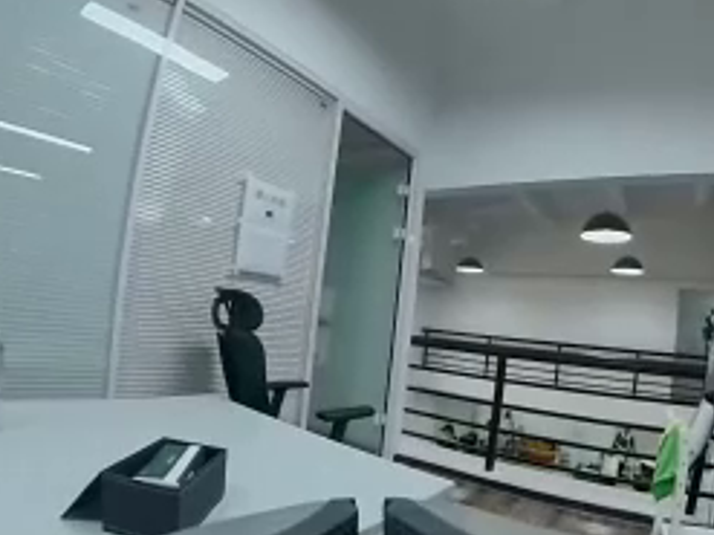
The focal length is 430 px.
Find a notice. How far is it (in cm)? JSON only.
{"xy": [264, 232], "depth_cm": 206.7}
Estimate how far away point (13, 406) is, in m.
0.970
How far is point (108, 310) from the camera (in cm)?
148.1
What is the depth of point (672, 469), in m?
1.099
